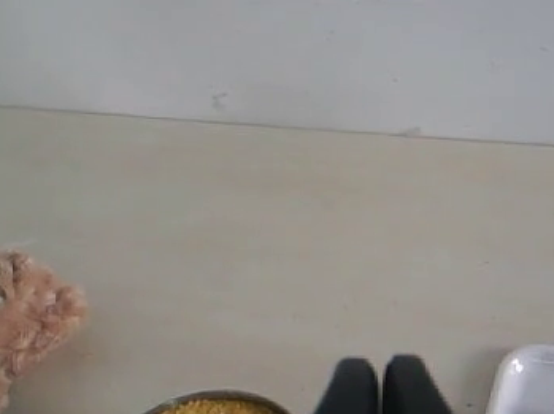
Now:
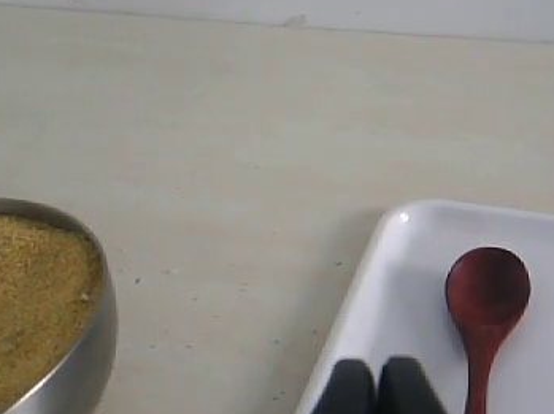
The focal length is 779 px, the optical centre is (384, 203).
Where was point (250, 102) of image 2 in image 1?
[382, 228]
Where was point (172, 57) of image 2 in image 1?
[314, 178]
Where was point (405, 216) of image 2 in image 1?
[520, 363]
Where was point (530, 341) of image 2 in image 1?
out of view
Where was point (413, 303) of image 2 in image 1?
out of view
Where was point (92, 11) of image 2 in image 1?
[242, 124]
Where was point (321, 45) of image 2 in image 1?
[436, 159]
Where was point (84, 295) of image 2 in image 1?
out of view
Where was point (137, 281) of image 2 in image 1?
out of view
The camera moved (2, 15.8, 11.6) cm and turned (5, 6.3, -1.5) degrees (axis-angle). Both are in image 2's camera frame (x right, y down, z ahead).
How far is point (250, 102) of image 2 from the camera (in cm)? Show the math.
Match in image 1: (382, 228)
Lens distortion: small
Corrected for the turn = (382, 228) rotated by (-5, -6.3, 1.5) degrees = (294, 296)
Disparity in y = 296 − 102 = 194 px
Pixels from centre = 296 − 203 = 93 px
Depth = (focal length × move down − pixels from centre × move ahead) ÷ disparity = (779 × 15.8 − 93 × 11.6) ÷ 194 = (12308.2 − 1078.8) ÷ 194 = 11229.4 ÷ 194 = 57.9 cm
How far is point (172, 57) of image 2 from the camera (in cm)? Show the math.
Match in image 1: (314, 178)
Lens distortion: small
Corrected for the turn = (314, 178) rotated by (-5, -6.3, 1.5) degrees = (226, 243)
Disparity in y = 243 − 57 = 186 px
Pixels from centre = 243 − 203 = 40 px
Depth = (focal length × move down − pixels from centre × move ahead) ÷ disparity = (779 × 15.8 − 40 × 11.6) ÷ 186 = (12308.2 − 464) ÷ 186 = 11844.2 ÷ 186 = 63.7 cm
